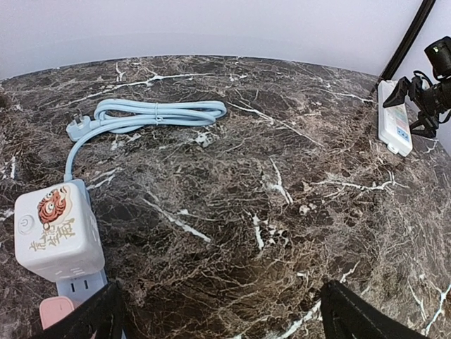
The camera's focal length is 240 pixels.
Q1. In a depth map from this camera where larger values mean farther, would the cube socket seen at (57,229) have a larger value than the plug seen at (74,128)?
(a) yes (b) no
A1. (b)

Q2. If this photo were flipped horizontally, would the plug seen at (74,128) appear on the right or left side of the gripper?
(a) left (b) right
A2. (b)

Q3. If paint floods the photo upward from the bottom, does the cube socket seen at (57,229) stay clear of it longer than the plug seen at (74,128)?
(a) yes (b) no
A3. (b)

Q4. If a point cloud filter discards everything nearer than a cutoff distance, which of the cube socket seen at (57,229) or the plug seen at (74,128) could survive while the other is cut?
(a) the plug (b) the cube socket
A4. (a)

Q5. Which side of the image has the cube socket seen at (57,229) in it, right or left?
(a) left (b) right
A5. (a)

